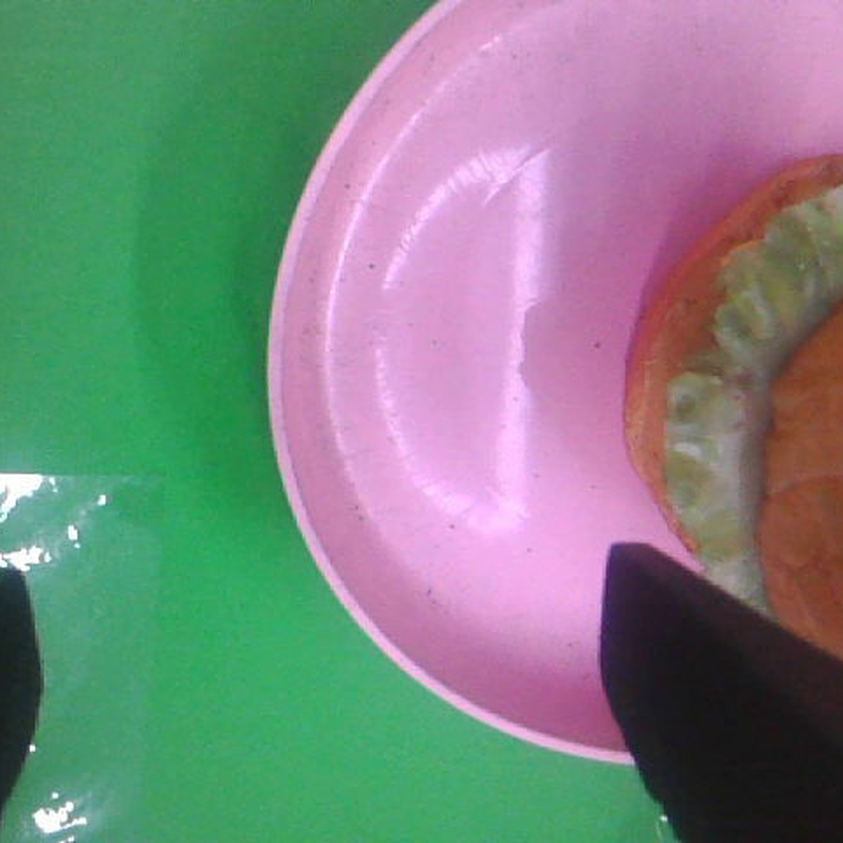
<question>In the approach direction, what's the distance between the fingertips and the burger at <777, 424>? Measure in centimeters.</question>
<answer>5.3 cm</answer>
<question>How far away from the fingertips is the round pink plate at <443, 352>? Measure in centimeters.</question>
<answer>11.5 cm</answer>
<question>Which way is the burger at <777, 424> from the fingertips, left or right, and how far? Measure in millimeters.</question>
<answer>92 mm right</answer>
